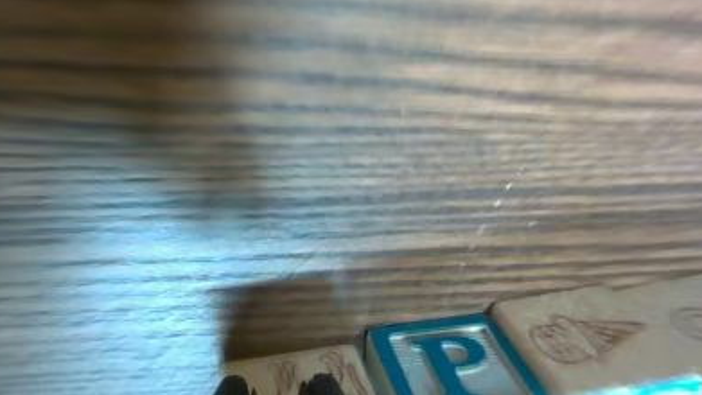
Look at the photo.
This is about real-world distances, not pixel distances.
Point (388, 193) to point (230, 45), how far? Around 4.3 cm.
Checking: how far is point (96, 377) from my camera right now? It's 12.1 cm away.
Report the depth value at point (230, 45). The depth is 9.7 cm.
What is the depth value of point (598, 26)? Looks like 11.5 cm.
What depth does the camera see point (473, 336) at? 13.5 cm from the camera.
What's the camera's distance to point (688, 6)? Close to 11.8 cm.
